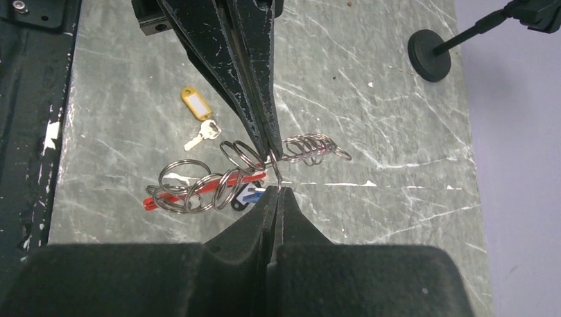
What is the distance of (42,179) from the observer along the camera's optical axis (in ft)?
1.04

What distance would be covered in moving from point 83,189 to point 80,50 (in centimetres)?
16.2

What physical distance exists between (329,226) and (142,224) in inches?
9.87

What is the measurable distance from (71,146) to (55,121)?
31mm

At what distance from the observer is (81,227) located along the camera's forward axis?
1.064 feet

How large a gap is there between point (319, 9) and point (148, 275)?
553mm

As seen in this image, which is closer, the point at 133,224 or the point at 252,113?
the point at 252,113

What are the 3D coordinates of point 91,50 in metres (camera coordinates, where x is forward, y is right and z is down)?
(0.357, -0.222, -0.127)

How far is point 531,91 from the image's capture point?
53.9cm

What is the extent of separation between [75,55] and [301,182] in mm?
320

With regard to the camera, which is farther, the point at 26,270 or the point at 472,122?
the point at 472,122

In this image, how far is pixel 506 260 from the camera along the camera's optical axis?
55.2 centimetres

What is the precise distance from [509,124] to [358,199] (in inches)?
14.26

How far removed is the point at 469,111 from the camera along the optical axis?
0.63 meters

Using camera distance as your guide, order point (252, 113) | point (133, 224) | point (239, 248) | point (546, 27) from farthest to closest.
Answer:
point (546, 27) → point (133, 224) → point (252, 113) → point (239, 248)

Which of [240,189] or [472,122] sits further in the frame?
[472,122]

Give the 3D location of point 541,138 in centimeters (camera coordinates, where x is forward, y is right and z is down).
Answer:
(51.9, 46.9, -3.7)

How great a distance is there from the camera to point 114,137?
351mm

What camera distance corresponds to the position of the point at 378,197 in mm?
493

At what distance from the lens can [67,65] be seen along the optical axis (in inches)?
13.53

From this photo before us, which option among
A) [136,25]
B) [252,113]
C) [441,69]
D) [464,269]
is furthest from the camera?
[441,69]

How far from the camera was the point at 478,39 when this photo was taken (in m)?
0.64

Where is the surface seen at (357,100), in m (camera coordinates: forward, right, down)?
(0.510, 0.132, -0.100)
